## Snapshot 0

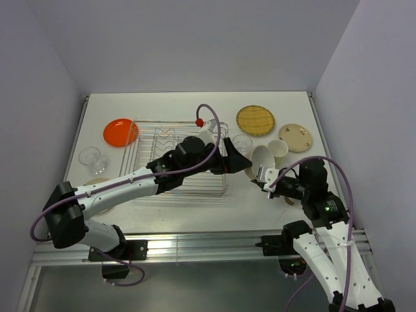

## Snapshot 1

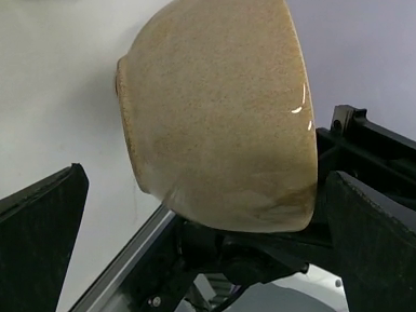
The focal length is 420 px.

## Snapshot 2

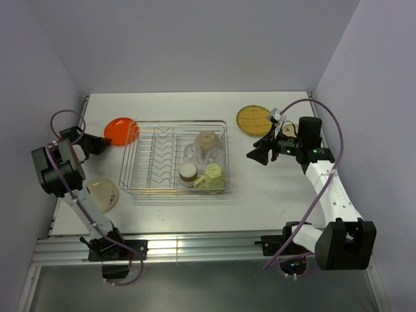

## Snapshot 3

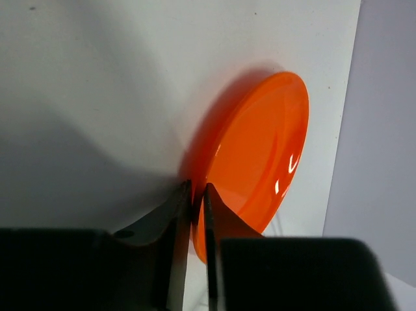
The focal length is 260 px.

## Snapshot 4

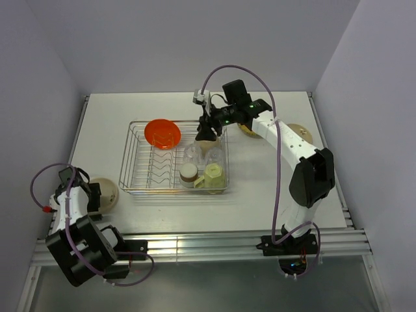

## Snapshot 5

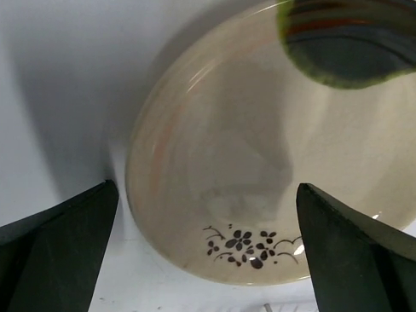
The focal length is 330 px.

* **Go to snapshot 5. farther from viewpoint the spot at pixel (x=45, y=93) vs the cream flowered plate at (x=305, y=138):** the cream flowered plate at (x=305, y=138)
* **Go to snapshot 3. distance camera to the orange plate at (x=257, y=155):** 20.2 centimeters
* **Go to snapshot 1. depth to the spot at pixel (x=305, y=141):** 13.7 centimeters
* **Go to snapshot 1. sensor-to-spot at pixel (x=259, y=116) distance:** 13.6 centimeters
